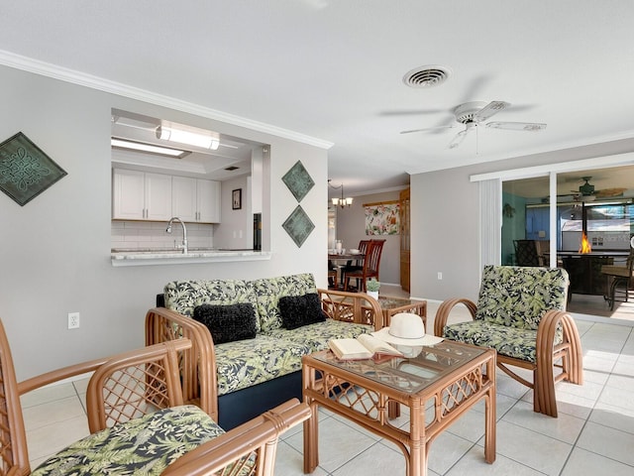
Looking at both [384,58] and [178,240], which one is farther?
[178,240]

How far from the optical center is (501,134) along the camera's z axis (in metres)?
4.05

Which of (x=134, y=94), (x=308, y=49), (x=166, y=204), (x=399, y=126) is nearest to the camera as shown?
(x=308, y=49)

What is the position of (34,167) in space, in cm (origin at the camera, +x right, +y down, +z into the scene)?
(-206, -51, 242)

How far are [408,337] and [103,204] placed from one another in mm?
2550

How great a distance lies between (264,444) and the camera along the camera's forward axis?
2.51ft

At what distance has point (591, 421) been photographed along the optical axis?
1.94 m

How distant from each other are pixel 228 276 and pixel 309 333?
149 cm

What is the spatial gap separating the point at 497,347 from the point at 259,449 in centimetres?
195

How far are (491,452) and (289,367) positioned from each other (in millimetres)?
1093

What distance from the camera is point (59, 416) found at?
6.65ft

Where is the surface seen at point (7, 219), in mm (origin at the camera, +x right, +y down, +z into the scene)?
(-2168, -128, 2328)

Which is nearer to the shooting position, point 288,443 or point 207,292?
point 288,443

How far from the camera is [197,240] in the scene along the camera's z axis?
20.5ft

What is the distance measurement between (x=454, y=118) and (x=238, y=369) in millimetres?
3201

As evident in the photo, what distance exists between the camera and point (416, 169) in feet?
19.2

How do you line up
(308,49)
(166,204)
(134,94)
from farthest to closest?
(166,204) → (134,94) → (308,49)

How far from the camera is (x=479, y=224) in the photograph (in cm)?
520

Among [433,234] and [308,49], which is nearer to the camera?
[308,49]

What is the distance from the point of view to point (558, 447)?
1695 mm

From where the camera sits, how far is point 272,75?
2.62 meters

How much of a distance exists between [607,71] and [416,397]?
9.78 feet

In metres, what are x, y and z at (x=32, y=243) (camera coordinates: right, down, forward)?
(-2.07, 0.04, 2.41)
